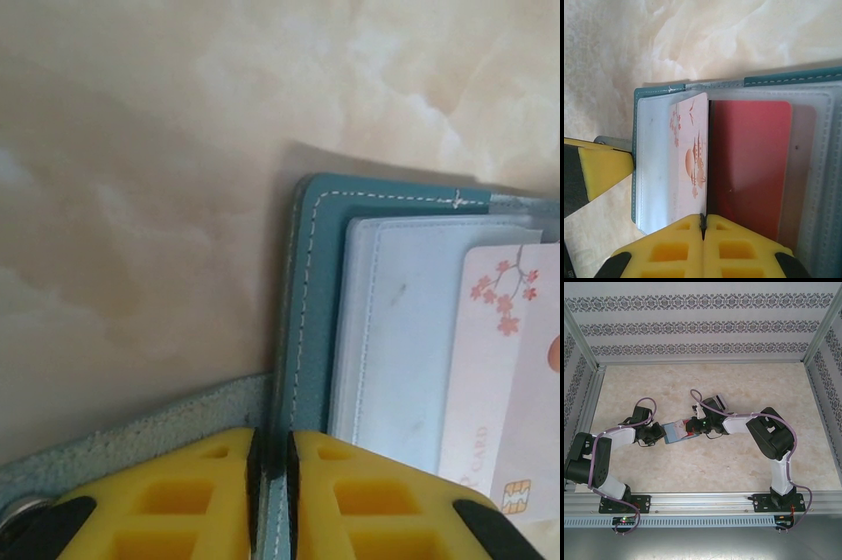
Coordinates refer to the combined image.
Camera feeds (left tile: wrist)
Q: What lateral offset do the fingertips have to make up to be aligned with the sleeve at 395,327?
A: Estimate: 2.5 cm to the right.
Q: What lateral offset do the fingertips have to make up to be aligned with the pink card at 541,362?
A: Estimate: 7.0 cm to the right.
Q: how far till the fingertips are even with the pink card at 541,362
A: 3.0 cm in the pointing direction.
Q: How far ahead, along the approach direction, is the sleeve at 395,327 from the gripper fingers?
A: About 1.4 cm, forward only.
